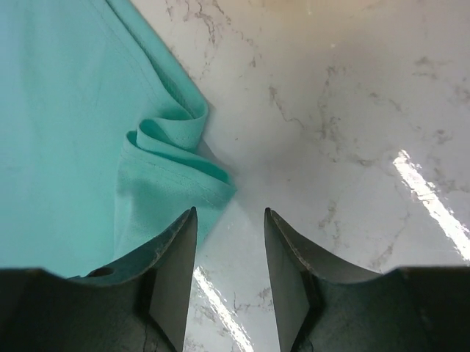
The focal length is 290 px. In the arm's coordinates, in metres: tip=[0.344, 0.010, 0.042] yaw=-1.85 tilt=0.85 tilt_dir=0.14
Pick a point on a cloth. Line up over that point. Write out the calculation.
Cloth: pixel (92, 82)
Where the gripper would land: (248, 206)
Gap right in the picture ≈ -0.119 m
Gap up in the picture ≈ 0.084 m
Picture right, in the arm's axes = (cos(yaw), sin(yaw)) = (cos(-1.85), sin(-1.85)) = (-0.276, -0.961)
Picture up, in the arm's axes = (-sin(yaw), cos(yaw)) = (0.961, -0.276)
Move = gap right × picture right + gap up × picture up = -0.119 × (-0.276, -0.961) + 0.084 × (0.961, -0.276) = (0.114, 0.091) m
New position = tip + move = (0.344, 0.010) + (0.114, 0.091) = (0.458, 0.101) m
Length of the move = √(0.114² + 0.091²) = 0.146 m
Lined up already (within 0.02 m)? 0.146 ≥ 0.02, so no
